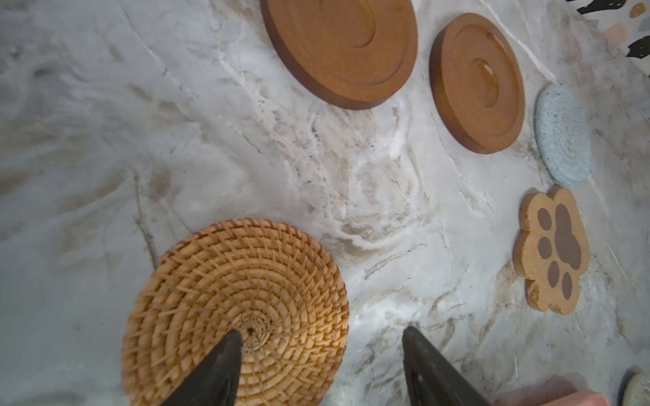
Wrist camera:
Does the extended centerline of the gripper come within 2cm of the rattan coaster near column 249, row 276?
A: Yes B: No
B
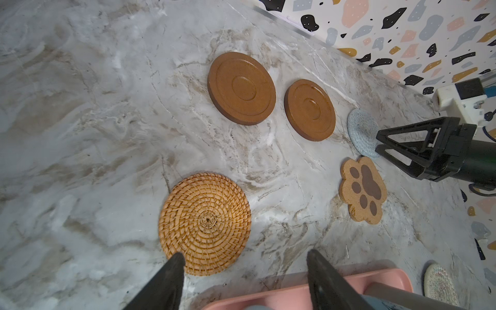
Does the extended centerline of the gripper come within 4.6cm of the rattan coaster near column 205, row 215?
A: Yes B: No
B
